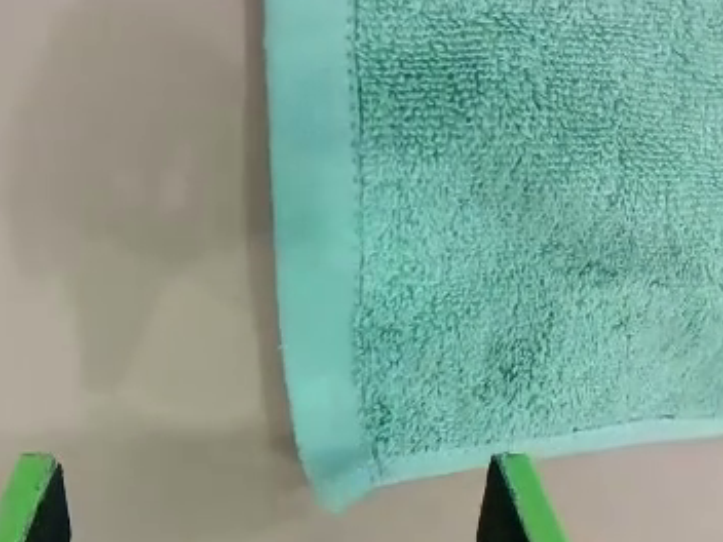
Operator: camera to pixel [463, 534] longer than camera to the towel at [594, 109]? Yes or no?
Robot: yes
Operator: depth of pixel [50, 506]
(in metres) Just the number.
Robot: 0.112
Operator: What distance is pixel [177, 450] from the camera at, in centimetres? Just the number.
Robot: 16.6
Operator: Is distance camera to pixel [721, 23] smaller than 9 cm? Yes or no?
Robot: no
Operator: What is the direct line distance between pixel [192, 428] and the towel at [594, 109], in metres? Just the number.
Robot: 0.115
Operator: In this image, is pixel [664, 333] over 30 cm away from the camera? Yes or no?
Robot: no
